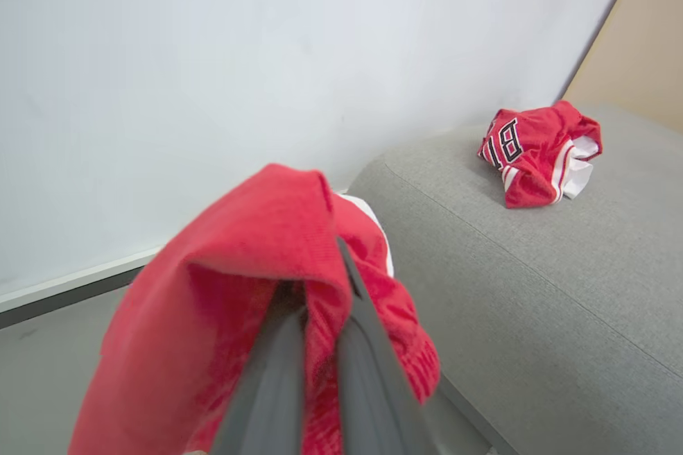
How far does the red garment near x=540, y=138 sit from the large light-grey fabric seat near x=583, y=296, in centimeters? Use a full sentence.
Measured in 3D, the distance from the large light-grey fabric seat near x=583, y=296 to the red garment near x=540, y=138 is 21.3 cm.

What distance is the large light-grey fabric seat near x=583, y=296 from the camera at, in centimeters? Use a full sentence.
From where the picture was taken, the large light-grey fabric seat near x=583, y=296 is about 37.6 cm away.

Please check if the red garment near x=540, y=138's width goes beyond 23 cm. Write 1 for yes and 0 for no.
0

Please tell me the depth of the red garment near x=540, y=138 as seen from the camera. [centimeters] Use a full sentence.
The distance between the lens and the red garment near x=540, y=138 is 45.3 cm.

